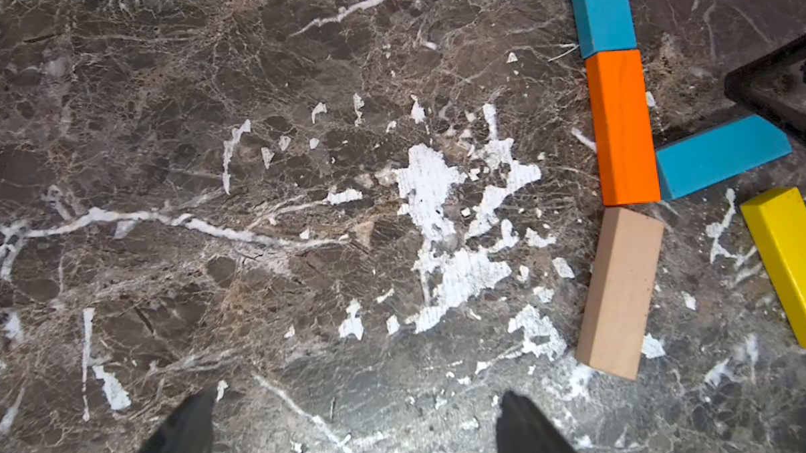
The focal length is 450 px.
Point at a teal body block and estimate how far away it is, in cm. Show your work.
Position in the image: (715, 155)
Endpoints: (710, 129), (729, 177)
Size in pixels = √((729 − 710)² + (177 − 129)²) = 52 px
True size ≈ 3.0 cm
Distance = focal length × true size / size in pixels = 450 × 3.0 / 52 = 26.0 cm
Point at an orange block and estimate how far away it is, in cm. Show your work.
Position in the image: (617, 85)
Endpoints: (612, 51), (632, 204)
Size in pixels = √((632 − 612)² + (204 − 51)²) = 154 px
True size ≈ 8.9 cm
Distance = focal length × true size / size in pixels = 450 × 8.9 / 154 = 26.0 cm
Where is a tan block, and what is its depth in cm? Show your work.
Position in the image: (621, 282)
Endpoints: (589, 286), (650, 298)
Size in pixels = √((650 − 589)² + (298 − 286)²) = 62 px
True size ≈ 3.5 cm
Distance = focal length × true size / size in pixels = 450 × 3.5 / 62 = 25.4 cm
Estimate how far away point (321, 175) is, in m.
0.269
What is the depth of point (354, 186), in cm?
27.0
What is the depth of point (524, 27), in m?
0.291
